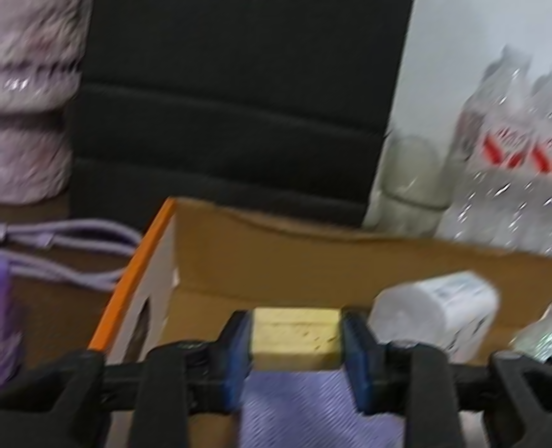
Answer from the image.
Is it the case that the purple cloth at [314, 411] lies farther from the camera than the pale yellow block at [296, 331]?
yes
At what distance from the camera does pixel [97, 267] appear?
0.353 metres
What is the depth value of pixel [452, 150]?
0.484 metres
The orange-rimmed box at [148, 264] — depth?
0.255 metres
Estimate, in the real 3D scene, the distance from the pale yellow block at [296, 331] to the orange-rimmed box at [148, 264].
0.141 metres
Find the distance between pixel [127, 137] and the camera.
0.375 metres
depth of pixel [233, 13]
0.343 metres
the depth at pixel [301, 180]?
0.392 metres
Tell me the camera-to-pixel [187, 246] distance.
0.332 metres
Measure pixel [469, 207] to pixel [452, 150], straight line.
0.065 metres
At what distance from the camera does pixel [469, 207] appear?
0.471 metres
